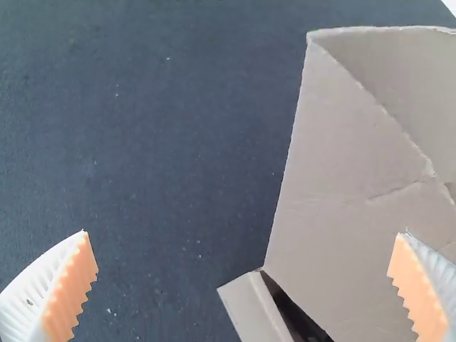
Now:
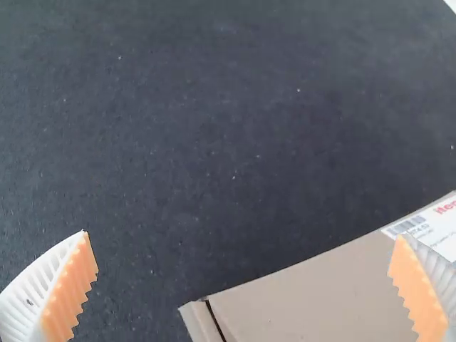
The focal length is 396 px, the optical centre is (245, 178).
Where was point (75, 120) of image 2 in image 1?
[128, 115]
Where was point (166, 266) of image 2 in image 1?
[213, 250]
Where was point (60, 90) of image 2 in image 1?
[111, 86]
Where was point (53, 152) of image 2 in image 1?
[107, 143]
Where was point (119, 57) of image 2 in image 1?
[166, 60]
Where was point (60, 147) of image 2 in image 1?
[113, 139]
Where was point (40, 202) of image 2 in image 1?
[94, 189]
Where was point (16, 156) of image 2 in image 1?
[68, 145]
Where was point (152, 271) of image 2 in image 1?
[200, 254]
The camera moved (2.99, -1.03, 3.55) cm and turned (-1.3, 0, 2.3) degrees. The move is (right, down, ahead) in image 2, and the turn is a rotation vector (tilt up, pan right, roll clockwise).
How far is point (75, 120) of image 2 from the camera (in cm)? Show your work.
In image 1: (128, 115)
Lens distortion: too large to triangulate
Depth by eye ≈ 26.7 cm
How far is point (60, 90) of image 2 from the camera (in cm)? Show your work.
In image 1: (111, 86)
Lens distortion: too large to triangulate
Depth by eye ≈ 27.5 cm
